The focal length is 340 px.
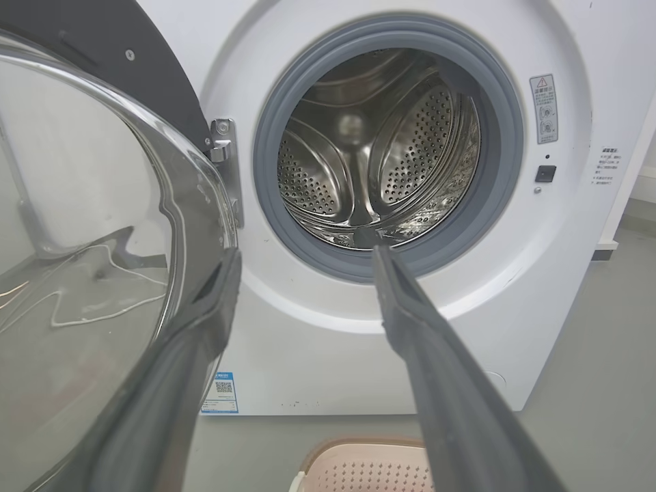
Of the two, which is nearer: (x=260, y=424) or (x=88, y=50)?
(x=88, y=50)

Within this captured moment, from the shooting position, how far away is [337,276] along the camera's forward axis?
0.505m

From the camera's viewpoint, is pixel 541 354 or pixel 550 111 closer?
pixel 550 111

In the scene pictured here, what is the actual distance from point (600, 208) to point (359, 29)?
387 mm

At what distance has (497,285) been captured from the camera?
50.7 centimetres

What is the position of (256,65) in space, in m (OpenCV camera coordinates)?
(-0.081, -0.206, 0.370)

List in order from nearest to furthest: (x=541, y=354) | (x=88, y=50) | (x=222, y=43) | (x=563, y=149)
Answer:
(x=88, y=50), (x=222, y=43), (x=563, y=149), (x=541, y=354)

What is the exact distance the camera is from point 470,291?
1.713 ft

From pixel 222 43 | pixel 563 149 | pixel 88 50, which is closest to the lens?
pixel 88 50

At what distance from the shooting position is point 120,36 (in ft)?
0.757

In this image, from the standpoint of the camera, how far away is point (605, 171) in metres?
0.420

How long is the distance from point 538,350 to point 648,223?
1.363 m

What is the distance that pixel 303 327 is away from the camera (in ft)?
1.724

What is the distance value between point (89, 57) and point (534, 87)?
0.448 m

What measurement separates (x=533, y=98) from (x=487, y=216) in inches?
6.11

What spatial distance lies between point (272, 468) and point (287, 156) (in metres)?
0.524

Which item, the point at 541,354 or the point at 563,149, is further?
the point at 541,354

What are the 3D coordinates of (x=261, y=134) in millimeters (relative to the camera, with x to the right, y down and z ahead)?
(-81, -137, 403)

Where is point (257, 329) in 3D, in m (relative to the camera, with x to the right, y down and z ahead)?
(-0.110, 0.130, 0.524)

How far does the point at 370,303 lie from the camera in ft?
1.738

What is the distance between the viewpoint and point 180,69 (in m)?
0.290

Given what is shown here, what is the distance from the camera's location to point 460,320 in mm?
527

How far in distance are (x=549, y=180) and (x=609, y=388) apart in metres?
0.599
